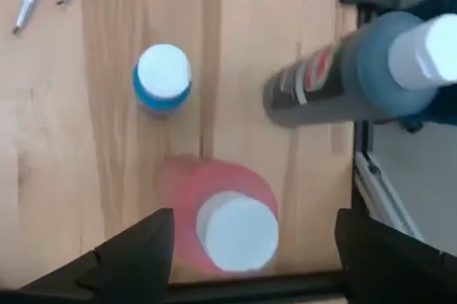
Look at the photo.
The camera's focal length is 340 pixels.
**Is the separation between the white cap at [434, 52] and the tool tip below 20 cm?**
yes

